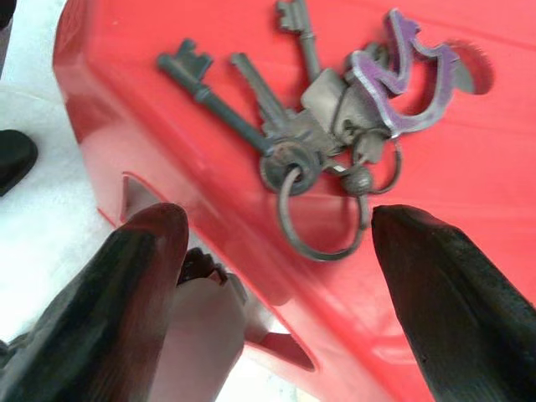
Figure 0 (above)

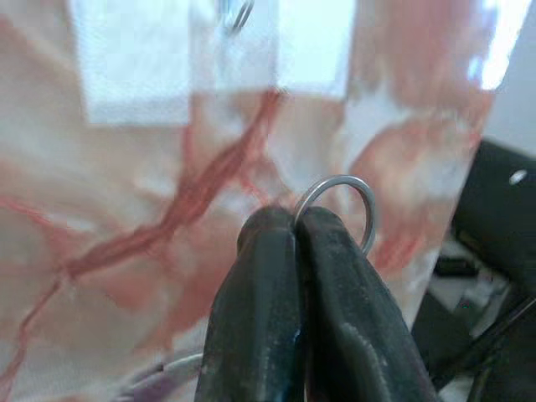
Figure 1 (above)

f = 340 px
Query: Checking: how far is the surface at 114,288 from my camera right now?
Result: 5.7 inches
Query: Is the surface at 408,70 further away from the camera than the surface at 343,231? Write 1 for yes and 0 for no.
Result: 1
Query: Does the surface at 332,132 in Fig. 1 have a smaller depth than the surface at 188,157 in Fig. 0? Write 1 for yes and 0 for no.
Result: 0
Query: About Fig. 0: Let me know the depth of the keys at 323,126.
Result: 4.4 inches
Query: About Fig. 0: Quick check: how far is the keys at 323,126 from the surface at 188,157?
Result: 1.8 inches
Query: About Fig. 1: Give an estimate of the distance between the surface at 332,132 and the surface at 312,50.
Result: 1.5 inches
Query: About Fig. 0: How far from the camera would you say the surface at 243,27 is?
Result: 4.6 inches
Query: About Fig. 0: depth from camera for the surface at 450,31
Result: 5.8 inches
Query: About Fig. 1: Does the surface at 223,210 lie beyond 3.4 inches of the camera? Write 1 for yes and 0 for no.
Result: 1
